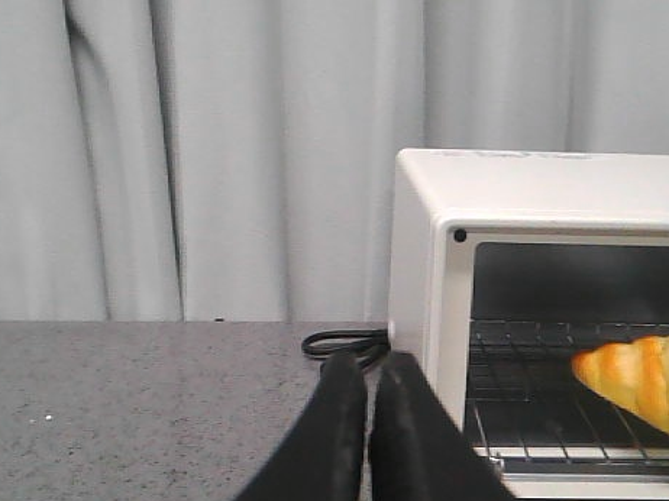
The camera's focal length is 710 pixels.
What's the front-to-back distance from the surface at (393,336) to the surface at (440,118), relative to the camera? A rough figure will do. 120 mm.
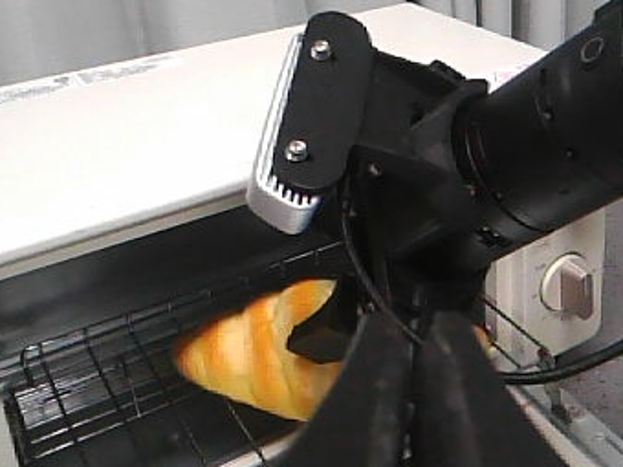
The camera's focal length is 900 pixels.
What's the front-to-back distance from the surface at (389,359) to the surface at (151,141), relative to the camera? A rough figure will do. 340 mm.
